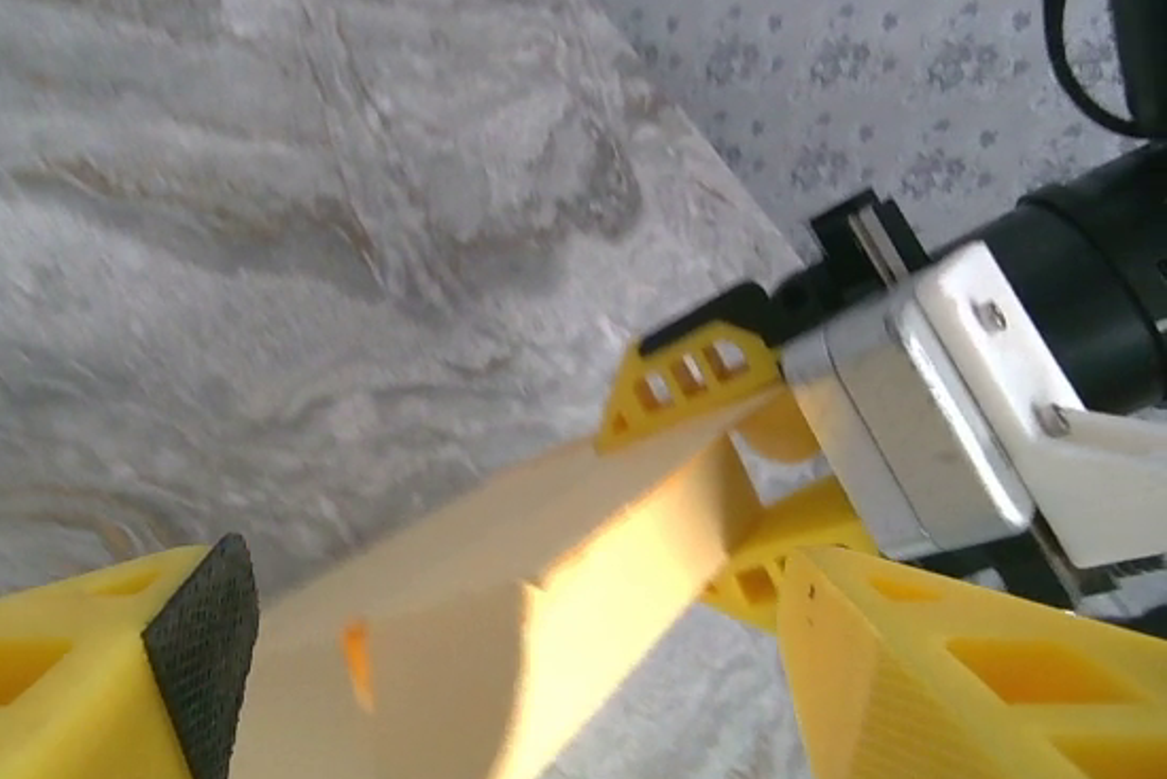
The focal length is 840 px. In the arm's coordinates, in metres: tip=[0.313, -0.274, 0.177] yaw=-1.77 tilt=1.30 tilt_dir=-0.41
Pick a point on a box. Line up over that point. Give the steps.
Box: at (510, 601)
Going straight down, the gripper lands: below the picture
Offset right in the picture: about 0.019 m
Offset up in the picture: about 0.013 m
Picture right, in the arm's axes = (cos(yaw), sin(yaw)) = (cos(-1.77), sin(-1.77)) = (-0.198, -0.980)
Picture up, in the arm's axes = (-sin(yaw), cos(yaw)) = (0.980, -0.198)
Move = offset right * picture right + offset up * picture up = 0.019 * (-0.198, -0.980) + 0.013 * (0.980, -0.198) = (0.009, -0.021) m
Target = tip + move = (0.313, -0.274) + (0.009, -0.021) = (0.322, -0.295) m
Distance to move = sqrt(0.009^2 + (-0.021)^2) = 0.023 m
Lined up before moving (within 0.02 m)? 0.023 >= 0.02, so no
